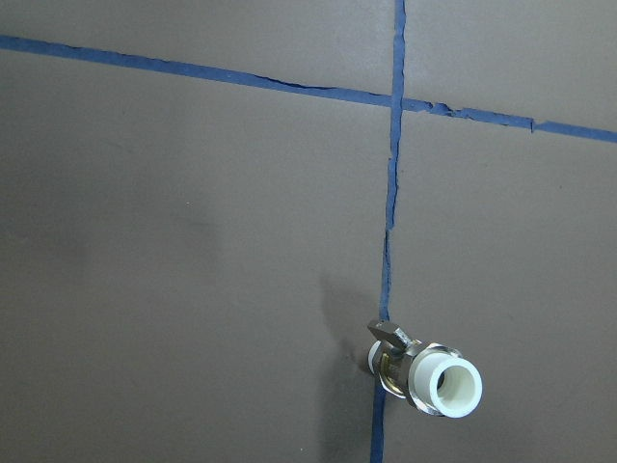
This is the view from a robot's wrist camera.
**Question:** distance camera pixel <430, 228>
(a) 14 inches
(b) 22 inches
(c) 9 inches
(d) 6 inches
**Answer:** (a) 14 inches

**Question:** distance camera pixel <598, 299>
(a) 15 inches
(b) 23 inches
**Answer:** (a) 15 inches

**Question:** distance camera pixel <464, 411>
(a) 18 inches
(b) 10 inches
(c) 3 inches
(d) 5 inches
**Answer:** (b) 10 inches

**Question:** distance camera pixel <499, 265>
(a) 15 inches
(b) 24 inches
**Answer:** (a) 15 inches

**Question:** distance camera pixel <444, 21>
(a) 24 inches
(b) 15 inches
**Answer:** (b) 15 inches

**Question:** distance camera pixel <558, 64>
(a) 16 inches
(b) 24 inches
**Answer:** (a) 16 inches

**Question:** So how far is pixel <444, 21> from pixel <17, 228>?
(a) 7 inches
(b) 14 inches
**Answer:** (b) 14 inches

**Question:** Camera distance of pixel <17, 228>?
(a) 2 inches
(b) 6 inches
(c) 12 inches
(d) 3 inches
**Answer:** (c) 12 inches

